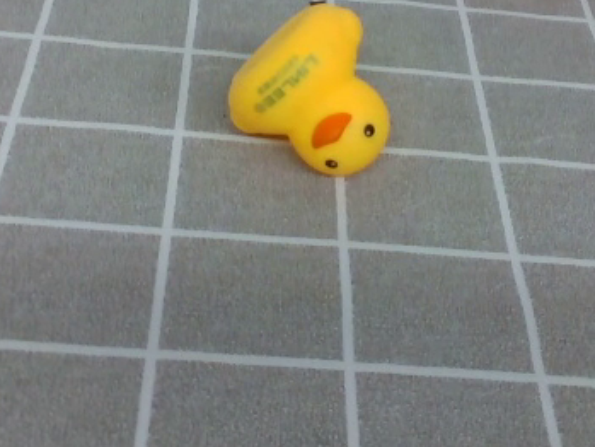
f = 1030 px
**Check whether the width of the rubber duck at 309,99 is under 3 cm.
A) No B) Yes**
A

